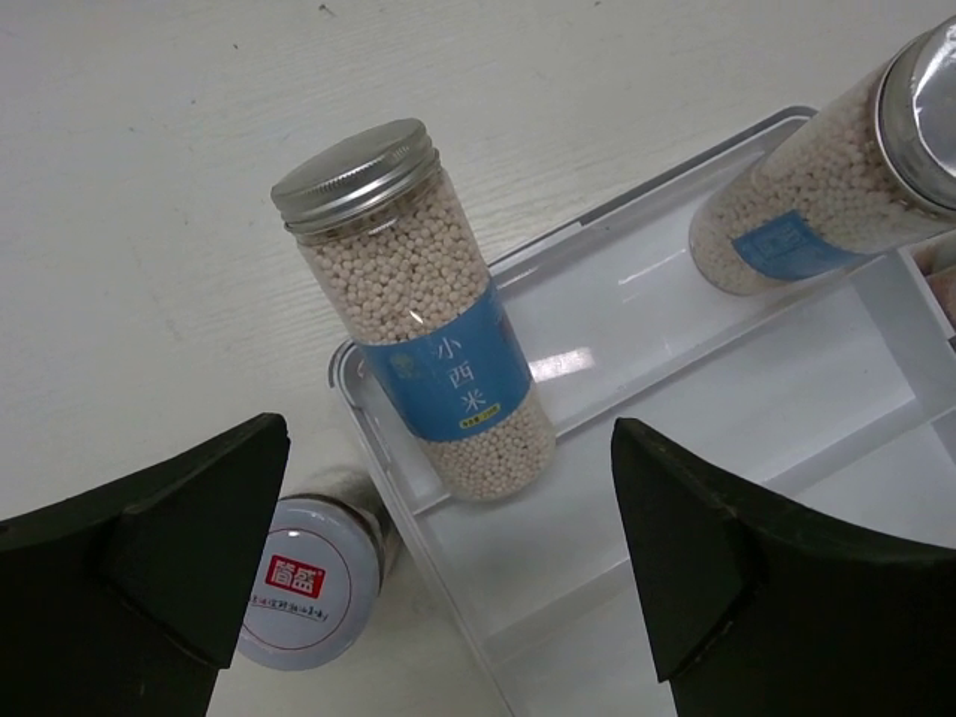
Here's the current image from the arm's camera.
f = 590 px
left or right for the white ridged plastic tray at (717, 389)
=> Right
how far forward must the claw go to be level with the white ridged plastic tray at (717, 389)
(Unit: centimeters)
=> About 10.4 cm
